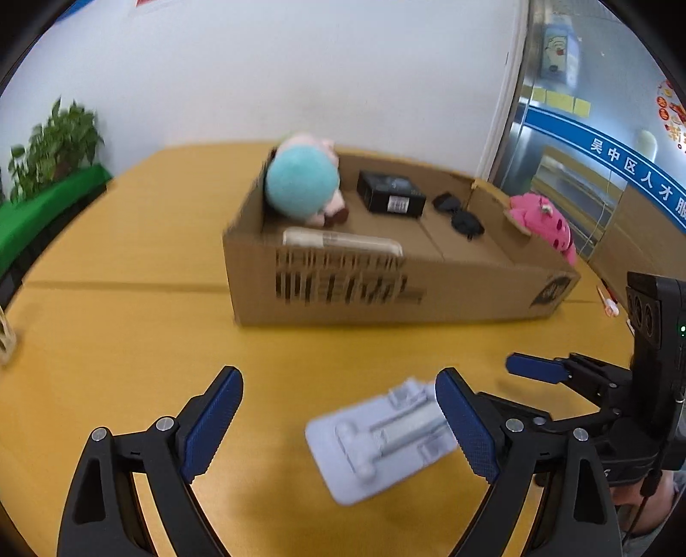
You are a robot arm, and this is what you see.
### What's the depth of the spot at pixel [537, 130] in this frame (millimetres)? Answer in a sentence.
The distance from the camera to the spot at pixel [537, 130] comes out to 695 mm.

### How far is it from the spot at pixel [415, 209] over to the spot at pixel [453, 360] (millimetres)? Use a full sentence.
From the spot at pixel [415, 209] to the spot at pixel [453, 360] it is 286 mm.

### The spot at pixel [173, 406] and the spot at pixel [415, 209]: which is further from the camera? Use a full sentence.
As for the spot at pixel [173, 406] and the spot at pixel [415, 209], the farther away is the spot at pixel [415, 209].

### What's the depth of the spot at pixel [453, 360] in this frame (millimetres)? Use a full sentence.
Seen from the camera, the spot at pixel [453, 360] lies at a depth of 234 mm.

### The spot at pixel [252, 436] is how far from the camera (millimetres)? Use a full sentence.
Relative to the camera, the spot at pixel [252, 436] sits at a depth of 158 mm.

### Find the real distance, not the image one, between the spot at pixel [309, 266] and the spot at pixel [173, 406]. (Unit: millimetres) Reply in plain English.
Straight-line distance, the spot at pixel [309, 266] to the spot at pixel [173, 406]: 151 mm.

